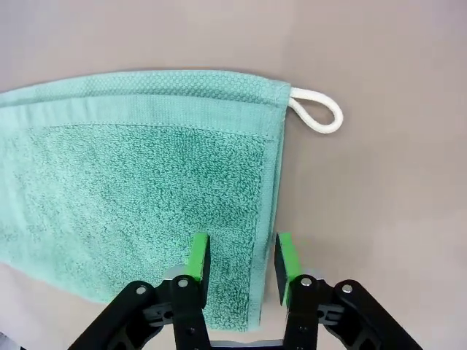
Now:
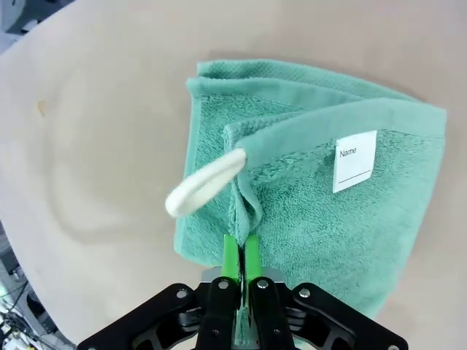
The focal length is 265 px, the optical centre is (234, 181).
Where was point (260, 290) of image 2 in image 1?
on the gripper
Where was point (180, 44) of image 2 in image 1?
out of view
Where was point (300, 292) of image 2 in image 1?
on the gripper
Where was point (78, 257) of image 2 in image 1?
out of view
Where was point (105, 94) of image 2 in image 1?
out of view
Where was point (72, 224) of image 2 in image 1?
out of view
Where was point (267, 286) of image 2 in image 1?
on the gripper
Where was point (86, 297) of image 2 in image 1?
out of view
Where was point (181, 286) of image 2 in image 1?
on the gripper
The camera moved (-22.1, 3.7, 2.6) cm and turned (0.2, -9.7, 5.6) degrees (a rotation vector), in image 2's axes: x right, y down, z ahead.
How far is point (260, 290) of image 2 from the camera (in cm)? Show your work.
Same point in image 1: it moves with the camera, so can't triangulate
Depth ≈ 9.5 cm
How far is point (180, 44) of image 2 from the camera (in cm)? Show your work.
Same point in image 1: out of view, so can't triangulate
Depth ≈ 18.0 cm
